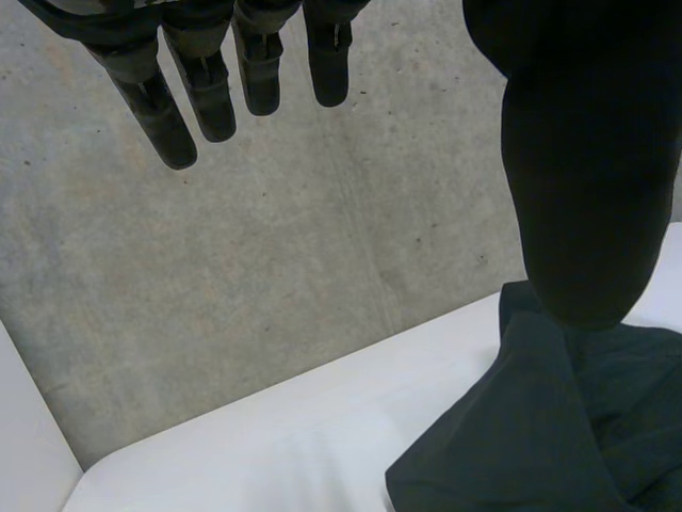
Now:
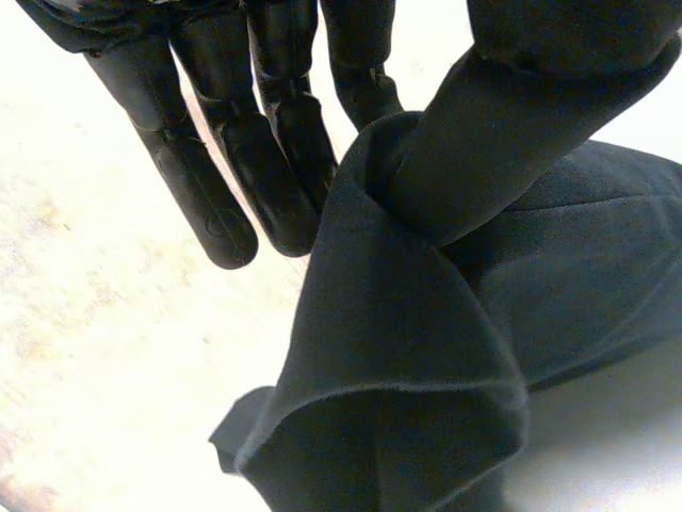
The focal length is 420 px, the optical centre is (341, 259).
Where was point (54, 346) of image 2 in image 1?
[137, 286]
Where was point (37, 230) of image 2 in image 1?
[159, 176]
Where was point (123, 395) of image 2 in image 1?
[178, 351]
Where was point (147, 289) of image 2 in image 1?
[234, 264]
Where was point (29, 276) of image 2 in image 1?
[138, 216]
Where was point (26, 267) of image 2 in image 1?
[138, 206]
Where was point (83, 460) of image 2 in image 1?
[124, 395]
